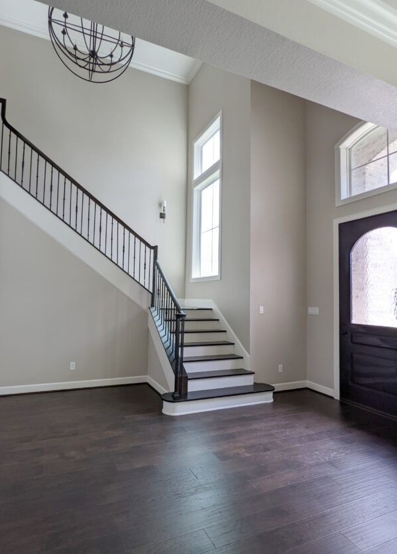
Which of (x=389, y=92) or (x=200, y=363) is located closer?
(x=389, y=92)

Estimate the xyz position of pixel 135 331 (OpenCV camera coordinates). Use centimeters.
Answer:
(-103, 88, 494)

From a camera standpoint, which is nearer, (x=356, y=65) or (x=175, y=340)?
(x=356, y=65)

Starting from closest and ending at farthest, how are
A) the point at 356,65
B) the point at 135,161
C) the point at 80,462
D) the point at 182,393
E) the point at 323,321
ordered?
the point at 356,65 → the point at 80,462 → the point at 182,393 → the point at 323,321 → the point at 135,161

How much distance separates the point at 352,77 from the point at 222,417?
3382 millimetres

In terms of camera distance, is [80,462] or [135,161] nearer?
[80,462]

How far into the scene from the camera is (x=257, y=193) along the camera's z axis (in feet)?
14.9

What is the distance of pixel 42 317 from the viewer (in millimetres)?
4437

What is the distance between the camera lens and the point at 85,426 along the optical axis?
10.6 feet

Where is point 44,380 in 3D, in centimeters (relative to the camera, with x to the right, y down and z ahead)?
(-222, 149, 438)

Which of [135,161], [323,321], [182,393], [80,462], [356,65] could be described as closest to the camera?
[356,65]

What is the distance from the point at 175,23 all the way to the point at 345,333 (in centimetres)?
392

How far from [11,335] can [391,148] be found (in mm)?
5546

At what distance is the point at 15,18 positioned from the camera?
551cm

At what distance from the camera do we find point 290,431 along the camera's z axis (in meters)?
3.18

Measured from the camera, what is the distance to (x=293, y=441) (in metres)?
2.97

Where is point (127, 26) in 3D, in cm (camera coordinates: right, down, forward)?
(-39, -138, 166)

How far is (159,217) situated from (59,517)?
5.43m

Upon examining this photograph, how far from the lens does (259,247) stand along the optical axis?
4502 mm

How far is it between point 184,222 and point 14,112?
12.3ft

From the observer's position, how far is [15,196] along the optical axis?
4.32 metres

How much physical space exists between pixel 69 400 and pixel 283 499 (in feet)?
9.96

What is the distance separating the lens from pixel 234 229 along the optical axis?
4.88m
